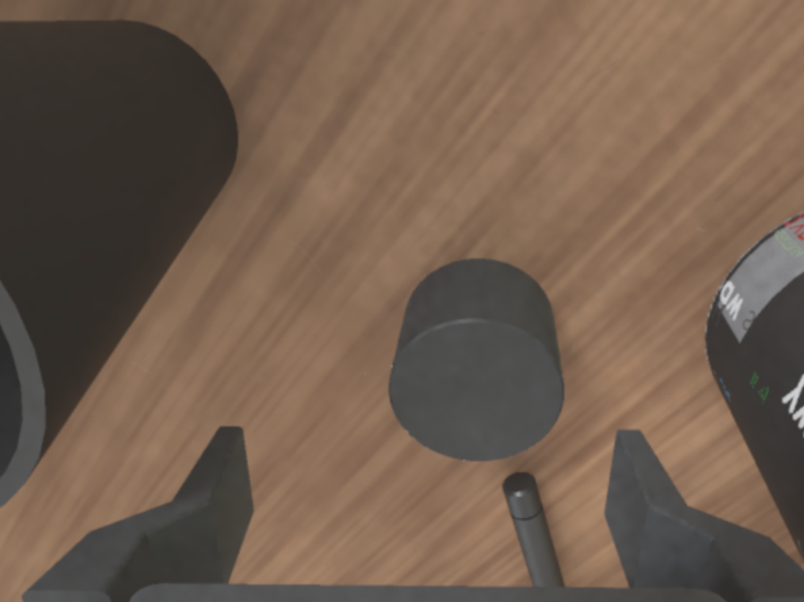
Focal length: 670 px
Could you work out how far sideways the hand needs to shift to line up with the cylinder at [478, 363], in millimeters? Reply in plain English. -> Taken left-right from the claw, the cylinder at [478, 363] is located 12 mm right.
Looking at the image, how far left or right of the fingertips is the cup, in millimeters? Reply in plain English. -> To line the gripper up with the cup, it needs to move 50 mm left.
Determine the vertical component, in the gripper camera image, of the cup's offset from the gripper's pointing line. [millimeters] Reply in plain English. -> Measured in the wrist cam image, the cup's vertical distance from the end effector's aim line is 67 mm up.
